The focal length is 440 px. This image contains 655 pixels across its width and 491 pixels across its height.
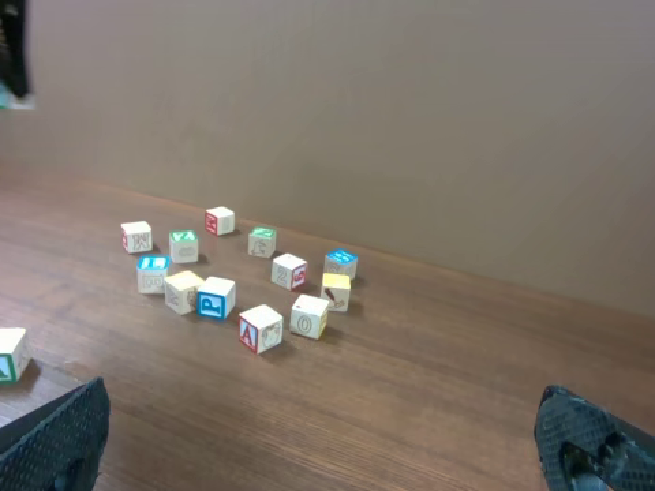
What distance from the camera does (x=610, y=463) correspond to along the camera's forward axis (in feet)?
0.23

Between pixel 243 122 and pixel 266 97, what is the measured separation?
0.05 meters

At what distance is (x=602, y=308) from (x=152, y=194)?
694 millimetres

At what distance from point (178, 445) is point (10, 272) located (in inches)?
12.60

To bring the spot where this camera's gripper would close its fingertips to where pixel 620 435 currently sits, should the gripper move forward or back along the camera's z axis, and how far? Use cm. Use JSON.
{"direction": "back", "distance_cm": 2.4}

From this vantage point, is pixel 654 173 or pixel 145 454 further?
pixel 654 173

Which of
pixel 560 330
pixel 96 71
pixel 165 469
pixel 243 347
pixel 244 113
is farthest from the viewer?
pixel 96 71

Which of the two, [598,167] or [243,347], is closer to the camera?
[243,347]

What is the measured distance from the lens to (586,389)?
41.1 centimetres

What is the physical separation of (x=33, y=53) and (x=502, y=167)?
2.512 ft

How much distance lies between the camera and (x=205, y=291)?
43.4 centimetres

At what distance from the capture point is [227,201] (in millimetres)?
705

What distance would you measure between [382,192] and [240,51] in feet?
0.92

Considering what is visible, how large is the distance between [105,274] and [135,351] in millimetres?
149

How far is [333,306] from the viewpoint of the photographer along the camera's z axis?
1.582 feet

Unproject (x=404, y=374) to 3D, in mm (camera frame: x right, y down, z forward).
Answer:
(69, 116, 400)

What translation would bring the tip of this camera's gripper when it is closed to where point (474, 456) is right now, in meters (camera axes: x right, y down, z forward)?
(0.109, 0.121, 0.230)

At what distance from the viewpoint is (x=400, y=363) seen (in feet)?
1.36

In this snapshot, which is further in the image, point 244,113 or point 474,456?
point 244,113

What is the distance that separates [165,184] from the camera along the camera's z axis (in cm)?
73.4

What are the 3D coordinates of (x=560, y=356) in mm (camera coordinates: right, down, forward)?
(239, 114, 454)

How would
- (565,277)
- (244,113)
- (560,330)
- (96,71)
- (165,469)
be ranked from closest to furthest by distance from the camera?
(165,469) < (560,330) < (565,277) < (244,113) < (96,71)

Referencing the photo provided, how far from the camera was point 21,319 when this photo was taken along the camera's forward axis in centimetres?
40.6

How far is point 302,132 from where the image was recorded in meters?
0.62

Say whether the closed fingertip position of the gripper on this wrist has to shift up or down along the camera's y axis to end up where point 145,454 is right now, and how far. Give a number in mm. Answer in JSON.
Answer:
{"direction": "down", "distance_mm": 106}

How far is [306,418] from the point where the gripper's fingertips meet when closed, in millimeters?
264

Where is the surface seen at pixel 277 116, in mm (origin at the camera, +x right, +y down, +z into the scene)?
(-71, -183, 627)
